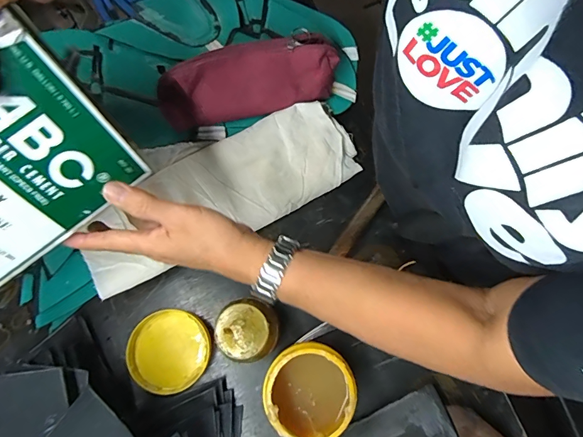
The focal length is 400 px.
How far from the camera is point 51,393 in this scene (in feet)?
1.209

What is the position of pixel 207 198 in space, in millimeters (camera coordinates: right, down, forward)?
(-102, -24, 482)

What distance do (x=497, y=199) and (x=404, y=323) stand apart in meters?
0.122

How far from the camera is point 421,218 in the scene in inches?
15.13

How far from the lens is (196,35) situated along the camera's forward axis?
55.6cm

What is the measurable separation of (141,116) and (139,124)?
0.011 metres

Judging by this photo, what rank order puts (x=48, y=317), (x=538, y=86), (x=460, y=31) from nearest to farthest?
(x=538, y=86) → (x=460, y=31) → (x=48, y=317)

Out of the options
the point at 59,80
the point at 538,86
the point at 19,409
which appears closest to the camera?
the point at 538,86

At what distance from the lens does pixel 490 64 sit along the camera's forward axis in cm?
23.0

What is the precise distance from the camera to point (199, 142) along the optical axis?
1.623 ft

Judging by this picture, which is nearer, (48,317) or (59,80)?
(59,80)

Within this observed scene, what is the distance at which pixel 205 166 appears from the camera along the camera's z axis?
0.486 metres

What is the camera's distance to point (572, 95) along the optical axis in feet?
0.549

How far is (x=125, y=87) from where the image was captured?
0.506m

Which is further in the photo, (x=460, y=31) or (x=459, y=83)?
(x=459, y=83)

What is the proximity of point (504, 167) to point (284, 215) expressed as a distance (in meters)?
0.325

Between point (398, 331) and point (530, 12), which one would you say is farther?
point (398, 331)

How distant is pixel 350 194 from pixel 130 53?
354 mm

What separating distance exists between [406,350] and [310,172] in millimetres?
269

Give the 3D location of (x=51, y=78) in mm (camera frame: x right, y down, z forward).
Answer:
(-166, -97, 275)

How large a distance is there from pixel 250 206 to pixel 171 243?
194 millimetres

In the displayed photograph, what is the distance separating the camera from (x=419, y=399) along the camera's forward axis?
1.445ft

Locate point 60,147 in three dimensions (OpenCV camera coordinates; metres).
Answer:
(-0.171, -0.053, 0.293)
